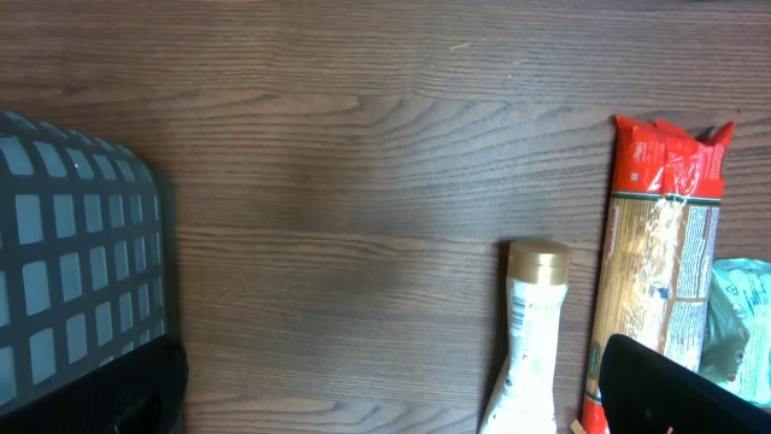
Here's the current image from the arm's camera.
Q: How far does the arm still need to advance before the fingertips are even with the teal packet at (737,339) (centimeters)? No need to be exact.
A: 18 cm
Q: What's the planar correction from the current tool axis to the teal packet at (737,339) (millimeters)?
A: Right 293 mm, then down 161 mm
